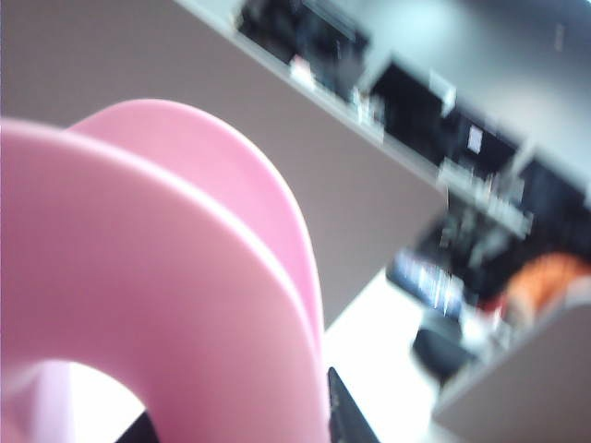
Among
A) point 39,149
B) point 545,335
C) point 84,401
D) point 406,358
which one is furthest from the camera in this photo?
point 406,358

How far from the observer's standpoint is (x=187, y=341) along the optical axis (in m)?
0.074

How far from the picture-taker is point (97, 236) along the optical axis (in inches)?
2.78

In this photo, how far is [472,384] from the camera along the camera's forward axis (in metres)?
0.589

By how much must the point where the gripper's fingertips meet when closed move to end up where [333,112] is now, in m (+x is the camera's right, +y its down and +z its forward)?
(0.046, -0.159, 0.376)

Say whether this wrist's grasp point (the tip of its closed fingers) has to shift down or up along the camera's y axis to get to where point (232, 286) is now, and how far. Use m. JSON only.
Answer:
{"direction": "up", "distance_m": 0.026}

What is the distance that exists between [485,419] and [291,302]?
2.145 feet

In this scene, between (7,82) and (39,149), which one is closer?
(39,149)

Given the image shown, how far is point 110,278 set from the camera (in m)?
0.072

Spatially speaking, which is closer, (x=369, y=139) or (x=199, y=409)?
(x=199, y=409)

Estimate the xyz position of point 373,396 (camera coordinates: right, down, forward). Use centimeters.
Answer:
(11.9, 28.9, 69.0)

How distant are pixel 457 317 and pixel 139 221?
49.43 inches

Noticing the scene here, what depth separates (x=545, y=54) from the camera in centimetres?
345.9

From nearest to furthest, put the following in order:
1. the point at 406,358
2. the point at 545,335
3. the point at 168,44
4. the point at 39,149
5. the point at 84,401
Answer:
1. the point at 39,149
2. the point at 84,401
3. the point at 168,44
4. the point at 545,335
5. the point at 406,358

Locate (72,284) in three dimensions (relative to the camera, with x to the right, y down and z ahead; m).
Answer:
(-0.039, 0.011, 0.073)

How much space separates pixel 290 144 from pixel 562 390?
0.482m

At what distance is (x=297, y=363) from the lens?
0.075 meters

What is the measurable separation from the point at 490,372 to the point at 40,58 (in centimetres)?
69.8

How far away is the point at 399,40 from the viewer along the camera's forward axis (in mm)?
3696

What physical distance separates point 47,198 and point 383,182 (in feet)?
1.467

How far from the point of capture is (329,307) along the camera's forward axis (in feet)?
1.888

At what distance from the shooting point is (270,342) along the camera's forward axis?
7.4cm

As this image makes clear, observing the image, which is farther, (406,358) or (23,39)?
(406,358)

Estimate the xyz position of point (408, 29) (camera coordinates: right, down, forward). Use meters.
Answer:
(0.935, -1.650, 3.659)

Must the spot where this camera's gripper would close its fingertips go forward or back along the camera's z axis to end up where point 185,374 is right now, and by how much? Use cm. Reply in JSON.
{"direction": "back", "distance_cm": 2.1}

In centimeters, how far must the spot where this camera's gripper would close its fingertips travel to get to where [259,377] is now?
2.4
